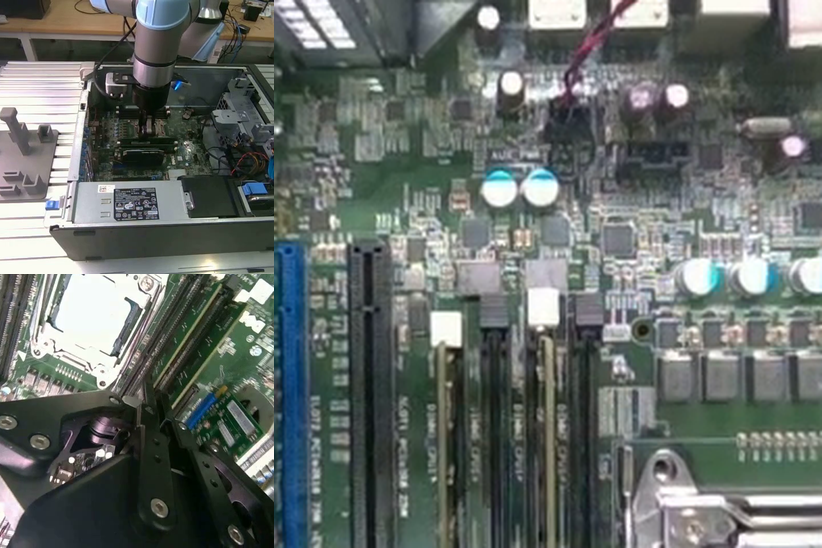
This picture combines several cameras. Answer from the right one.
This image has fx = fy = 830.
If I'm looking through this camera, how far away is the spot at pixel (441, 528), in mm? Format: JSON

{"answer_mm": 177}

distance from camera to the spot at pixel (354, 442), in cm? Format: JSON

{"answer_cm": 19}

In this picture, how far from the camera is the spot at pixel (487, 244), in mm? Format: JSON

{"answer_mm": 194}

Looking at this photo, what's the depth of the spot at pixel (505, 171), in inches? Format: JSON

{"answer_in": 8}

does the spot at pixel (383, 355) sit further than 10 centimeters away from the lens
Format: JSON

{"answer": true}

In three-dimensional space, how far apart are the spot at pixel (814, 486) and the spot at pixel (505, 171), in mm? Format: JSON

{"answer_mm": 103}

